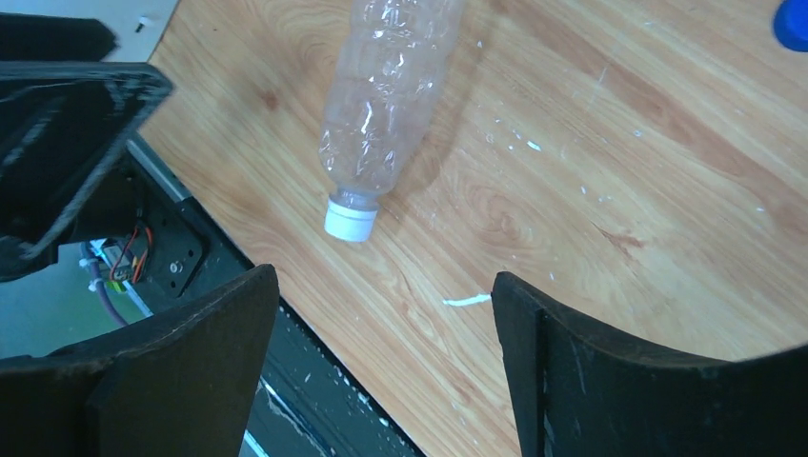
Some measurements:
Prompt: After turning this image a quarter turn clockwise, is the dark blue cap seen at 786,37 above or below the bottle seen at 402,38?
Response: below

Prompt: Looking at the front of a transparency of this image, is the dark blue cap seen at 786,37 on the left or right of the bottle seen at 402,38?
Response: right

